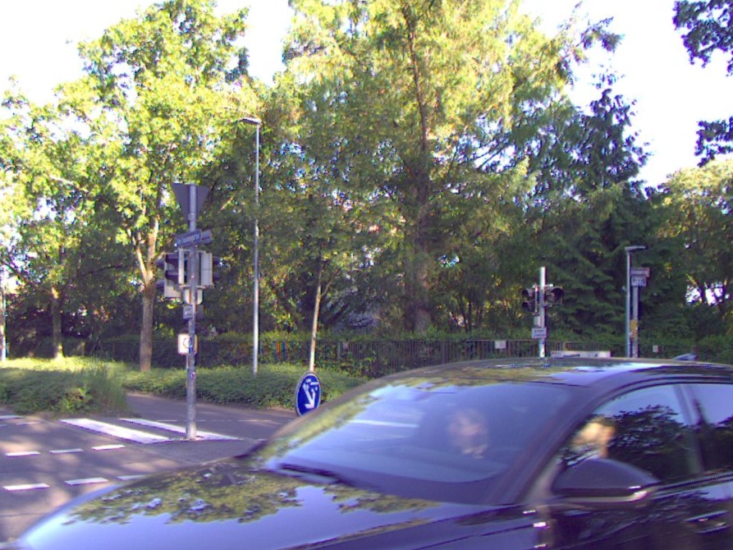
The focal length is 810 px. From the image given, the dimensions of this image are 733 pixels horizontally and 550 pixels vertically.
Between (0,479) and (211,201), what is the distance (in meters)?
27.8

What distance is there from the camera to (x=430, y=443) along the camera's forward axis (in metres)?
4.01

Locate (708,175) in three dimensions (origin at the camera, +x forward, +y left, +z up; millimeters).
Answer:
(48343, -18037, 5002)

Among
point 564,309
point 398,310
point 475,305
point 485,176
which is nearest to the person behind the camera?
point 485,176

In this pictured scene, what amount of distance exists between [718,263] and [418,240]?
2827 centimetres

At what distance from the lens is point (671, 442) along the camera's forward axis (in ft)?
11.5

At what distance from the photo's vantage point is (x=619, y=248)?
30.4 meters

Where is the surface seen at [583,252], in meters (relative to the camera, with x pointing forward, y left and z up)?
(33.66, -8.17, 0.77)

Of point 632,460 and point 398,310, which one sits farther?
point 398,310

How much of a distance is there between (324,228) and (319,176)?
9.98 feet

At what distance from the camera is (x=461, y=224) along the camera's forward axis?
29.6 m

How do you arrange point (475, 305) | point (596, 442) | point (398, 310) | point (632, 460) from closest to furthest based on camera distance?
point (632, 460), point (596, 442), point (398, 310), point (475, 305)

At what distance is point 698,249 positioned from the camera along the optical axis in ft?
152

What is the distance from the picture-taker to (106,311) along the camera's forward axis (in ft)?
153

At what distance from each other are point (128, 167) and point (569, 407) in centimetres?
2346

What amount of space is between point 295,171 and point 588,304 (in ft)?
42.6

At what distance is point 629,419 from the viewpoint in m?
5.66

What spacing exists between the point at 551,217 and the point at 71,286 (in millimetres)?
29297

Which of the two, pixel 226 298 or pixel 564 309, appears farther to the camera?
pixel 226 298

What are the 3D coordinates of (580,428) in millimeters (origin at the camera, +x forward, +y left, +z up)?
(4822, -1183, -846)

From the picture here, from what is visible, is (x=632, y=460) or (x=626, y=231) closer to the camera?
(x=632, y=460)

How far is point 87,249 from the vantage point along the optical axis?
38345 mm

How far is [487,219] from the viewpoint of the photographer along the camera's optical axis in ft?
100.0
